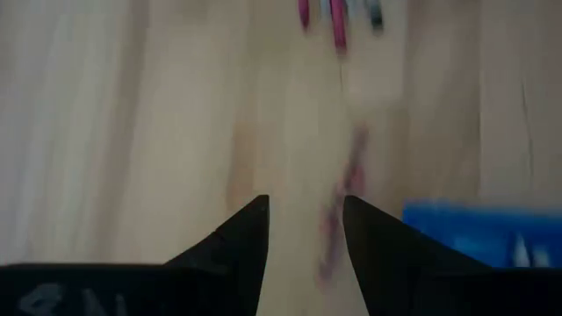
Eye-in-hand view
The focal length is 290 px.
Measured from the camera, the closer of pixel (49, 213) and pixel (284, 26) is pixel (284, 26).
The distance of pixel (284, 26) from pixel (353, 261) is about 21.4 centimetres.
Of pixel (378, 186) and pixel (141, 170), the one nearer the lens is pixel (378, 186).
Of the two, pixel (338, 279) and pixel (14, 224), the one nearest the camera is pixel (338, 279).
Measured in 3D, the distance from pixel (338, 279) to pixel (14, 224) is 34.5 centimetres.
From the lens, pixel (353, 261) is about 9.6 centimetres away.
